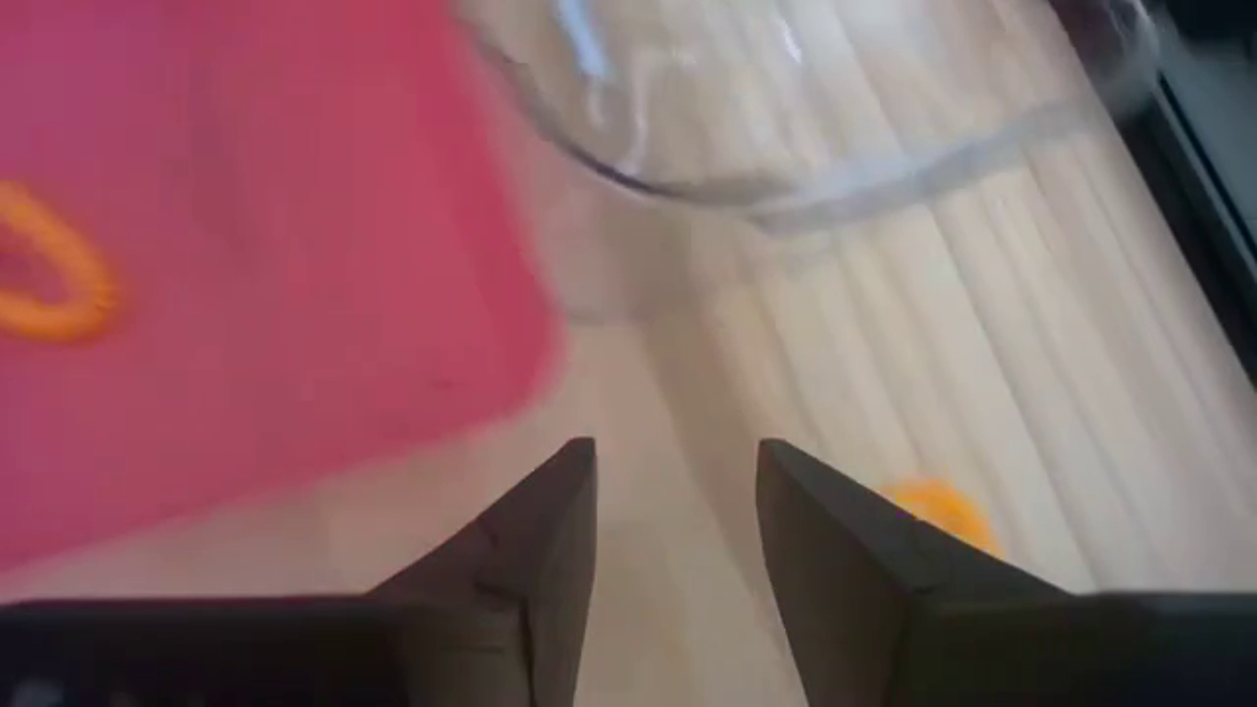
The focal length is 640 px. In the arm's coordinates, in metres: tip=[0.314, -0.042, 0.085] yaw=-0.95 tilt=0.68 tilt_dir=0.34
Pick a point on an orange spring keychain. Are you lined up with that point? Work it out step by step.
Orange spring keychain: pixel (59, 323)
Spot straight below the gripper: (581, 503)
Gap right in the image ≈ -0.156 m
Gap up in the image ≈ 0.048 m
Image right, in the arm's axes = (cos(yaw), sin(yaw)) = (cos(-0.95), sin(-0.95)) = (0.582, -0.813)
Image up, in the arm's axes = (-sin(yaw), cos(yaw)) = (0.813, 0.582)
Move = gap right · image right + gap up · image up = -0.156 · (0.582, -0.813) + 0.048 · (0.813, 0.582) = (-0.052, 0.155) m
Target = tip + move = (0.314, -0.042) + (-0.052, 0.155) = (0.262, 0.113) m
Length of the move = √((-0.052)² + 0.155²) = 0.163 m
Lined up (within 0.02 m)? 0.163 ≥ 0.02, so no
